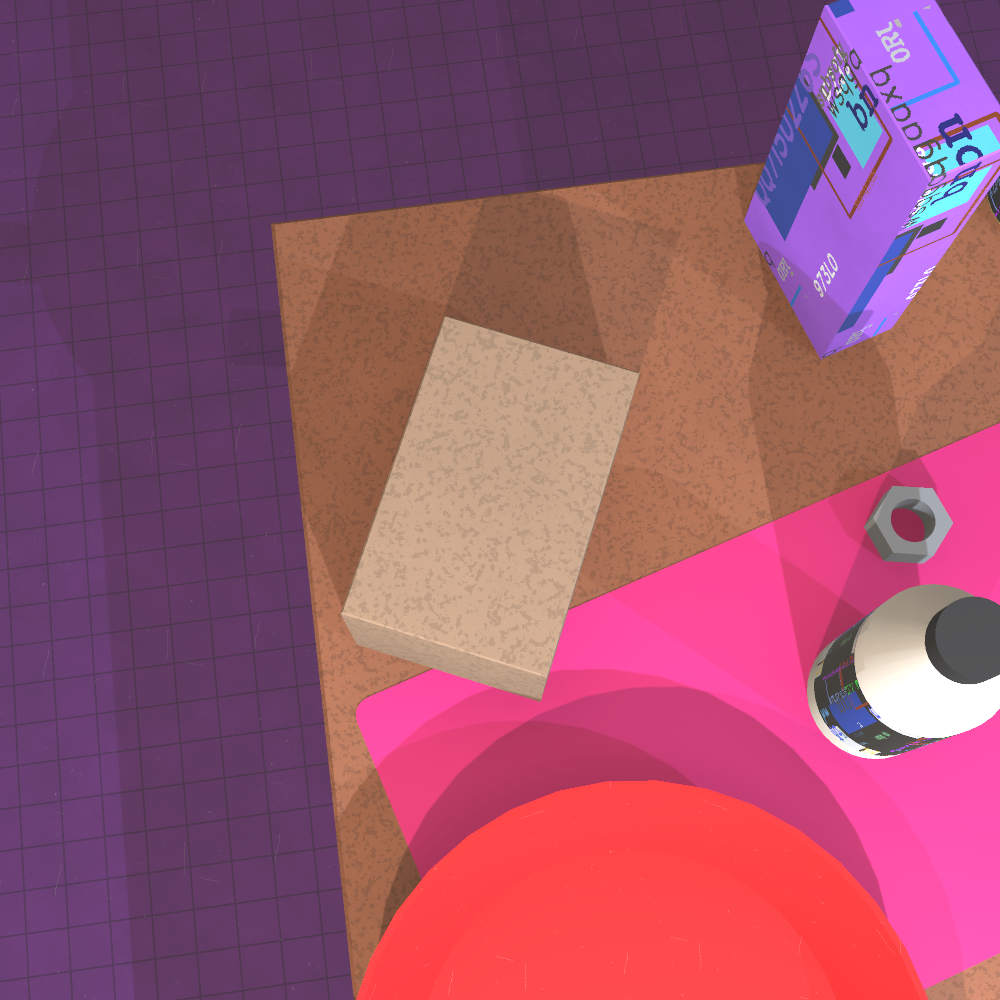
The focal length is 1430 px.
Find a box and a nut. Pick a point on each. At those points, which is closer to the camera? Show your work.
Box: at (489, 508), depth ≈ 59.7 cm
Nut: at (920, 506), depth ≈ 66.7 cm
Comparison: 59.7 < 66.7
Closer: box
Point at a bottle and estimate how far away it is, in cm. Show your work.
Position in the image: (909, 673)
Opposite edges: (886, 601), (933, 742)
Size in pixels = √((933 − 886)² + (742 − 601)²) = 149 px
Actual size ≈ 5.8 cm
Depth = focal length × actual size / size in pixels = 1430 × 5.8 / 149 = 55.7 cm
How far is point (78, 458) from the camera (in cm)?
148.7
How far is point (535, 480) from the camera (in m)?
0.601
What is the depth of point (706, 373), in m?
0.696
